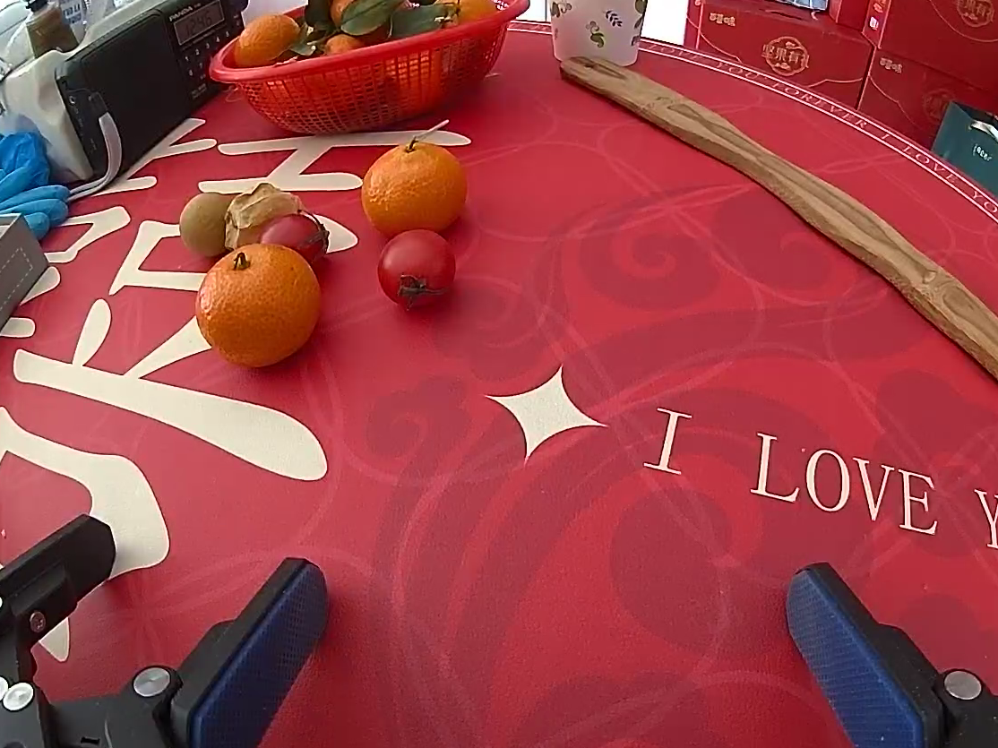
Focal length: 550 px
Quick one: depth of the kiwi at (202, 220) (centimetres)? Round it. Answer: 17 centimetres
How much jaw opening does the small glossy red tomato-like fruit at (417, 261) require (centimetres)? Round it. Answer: 2 centimetres
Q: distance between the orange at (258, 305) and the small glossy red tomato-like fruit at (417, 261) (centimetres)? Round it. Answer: 5 centimetres
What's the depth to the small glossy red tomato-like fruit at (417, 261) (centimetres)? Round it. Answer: 15 centimetres
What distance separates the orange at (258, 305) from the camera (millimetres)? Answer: 133 millimetres
